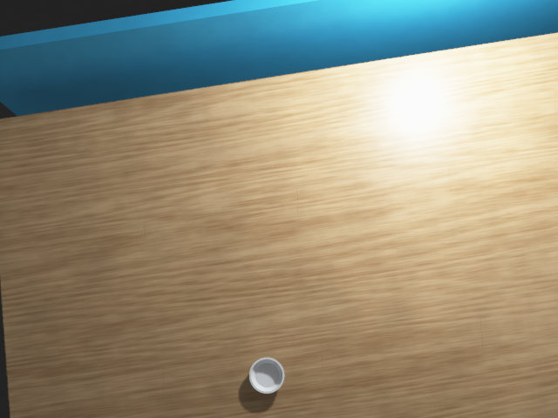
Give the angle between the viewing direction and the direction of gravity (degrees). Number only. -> 11
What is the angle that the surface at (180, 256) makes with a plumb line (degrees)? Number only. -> 90
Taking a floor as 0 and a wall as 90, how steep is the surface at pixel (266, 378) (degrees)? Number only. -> 0
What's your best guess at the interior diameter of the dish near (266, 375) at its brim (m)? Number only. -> 0.04
